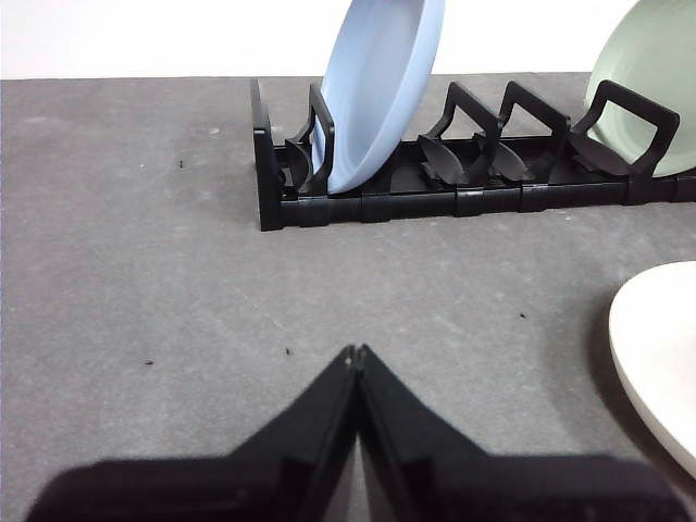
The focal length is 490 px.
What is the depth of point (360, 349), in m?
0.127
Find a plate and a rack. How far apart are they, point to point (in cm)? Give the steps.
Plate: at (648, 54), depth ≈ 48.4 cm
Rack: at (486, 173), depth ≈ 40.0 cm
Offset across the image ≈ 22.3 cm
Depth offset = 48.4 − 40.0 = 8.4 cm
Straight-line distance = √(offset across the image² + depth offset²) = √(22.3² + 8.4²) = 23.8 cm
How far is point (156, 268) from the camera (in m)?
0.329
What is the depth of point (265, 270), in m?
0.334
